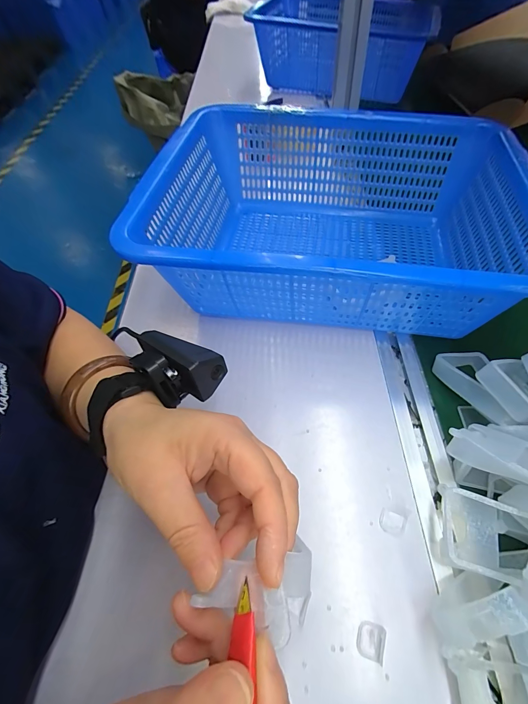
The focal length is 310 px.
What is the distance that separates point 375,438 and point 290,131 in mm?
407

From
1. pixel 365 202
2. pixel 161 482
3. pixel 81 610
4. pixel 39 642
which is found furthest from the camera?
pixel 365 202

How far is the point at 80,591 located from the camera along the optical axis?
23.0 centimetres

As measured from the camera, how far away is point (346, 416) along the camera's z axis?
28.7 centimetres

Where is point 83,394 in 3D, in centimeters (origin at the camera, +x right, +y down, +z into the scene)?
(-13.0, 3.3, 23.5)

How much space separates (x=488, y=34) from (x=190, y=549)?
1.228 m

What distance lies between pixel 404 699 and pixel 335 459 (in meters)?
0.158

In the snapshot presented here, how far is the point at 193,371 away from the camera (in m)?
0.206

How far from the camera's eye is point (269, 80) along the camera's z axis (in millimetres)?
808

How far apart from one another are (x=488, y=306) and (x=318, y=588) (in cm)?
27.2

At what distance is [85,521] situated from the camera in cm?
24.4

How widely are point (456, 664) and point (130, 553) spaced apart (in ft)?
0.787

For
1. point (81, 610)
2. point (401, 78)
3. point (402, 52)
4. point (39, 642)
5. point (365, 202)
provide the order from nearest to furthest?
point (39, 642)
point (81, 610)
point (365, 202)
point (402, 52)
point (401, 78)

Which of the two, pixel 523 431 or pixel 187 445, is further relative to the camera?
pixel 523 431

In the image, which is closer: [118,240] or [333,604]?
[333,604]

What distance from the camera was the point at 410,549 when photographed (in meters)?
0.216

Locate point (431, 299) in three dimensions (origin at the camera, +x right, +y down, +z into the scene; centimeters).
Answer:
(15.1, -4.6, 26.5)

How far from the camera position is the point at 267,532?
0.410 ft

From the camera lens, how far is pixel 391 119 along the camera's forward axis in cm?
39.5

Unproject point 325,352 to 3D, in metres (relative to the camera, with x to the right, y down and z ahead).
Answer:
(0.071, 0.003, 0.333)

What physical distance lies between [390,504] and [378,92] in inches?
37.88

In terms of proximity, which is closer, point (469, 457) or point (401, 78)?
point (469, 457)

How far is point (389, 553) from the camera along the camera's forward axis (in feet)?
0.708
